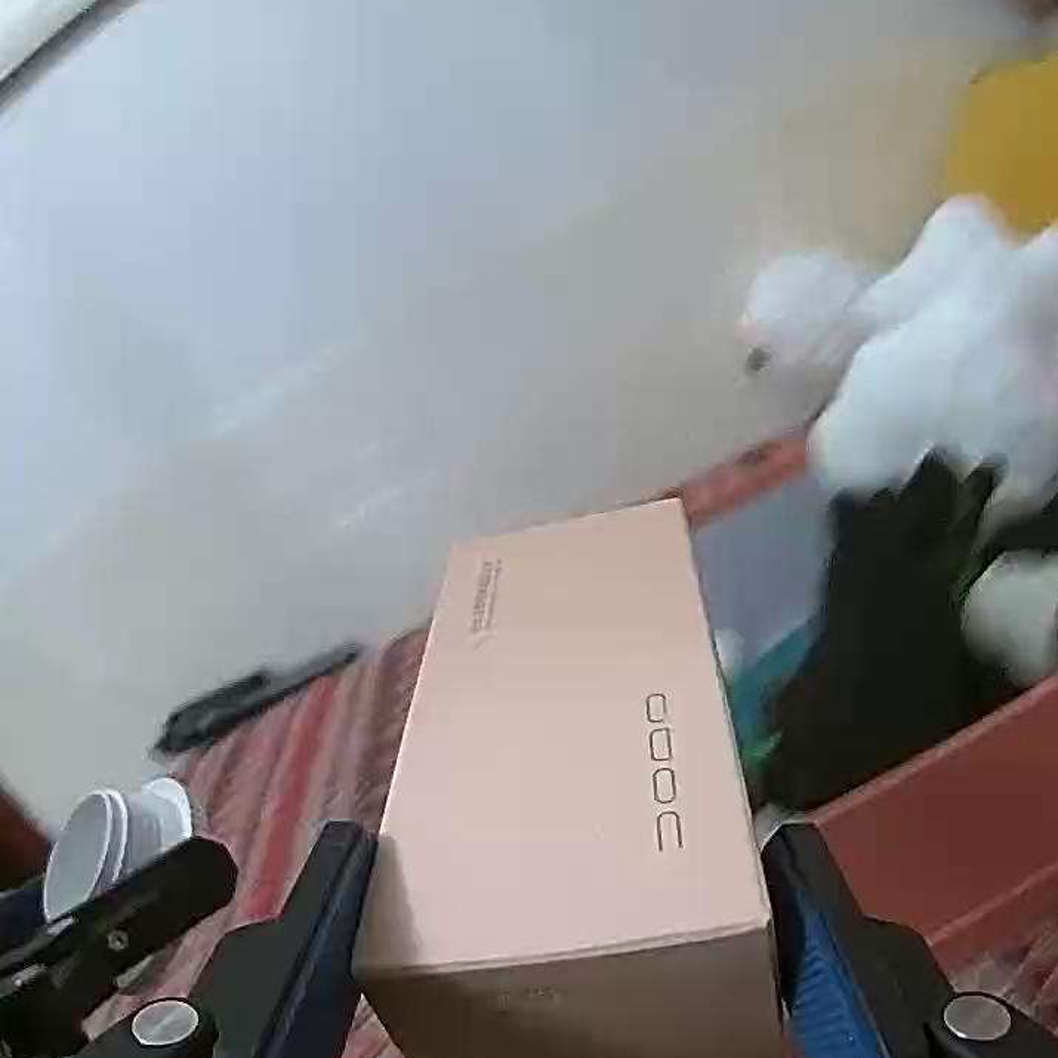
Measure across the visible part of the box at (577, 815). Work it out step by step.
True span ≈ 4.7 cm
Opposite edges: (378, 856), (742, 783)
Span in pixels = sqrt((742 - 378)^2 + (856 - 783)^2) = 371 px
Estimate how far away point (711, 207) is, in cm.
91.2
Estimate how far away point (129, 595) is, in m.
1.07
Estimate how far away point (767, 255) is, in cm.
93.3
